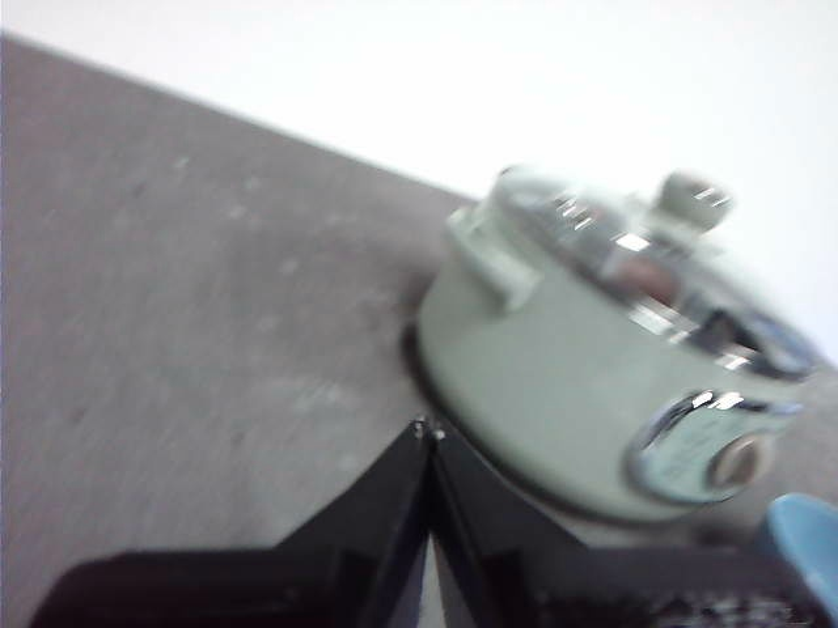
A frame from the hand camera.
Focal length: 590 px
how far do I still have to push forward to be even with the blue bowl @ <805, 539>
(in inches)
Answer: 8.0 in
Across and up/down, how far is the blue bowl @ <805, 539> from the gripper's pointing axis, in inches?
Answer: right 9.8 in / down 8.1 in
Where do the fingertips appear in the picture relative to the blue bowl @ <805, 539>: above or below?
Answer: above
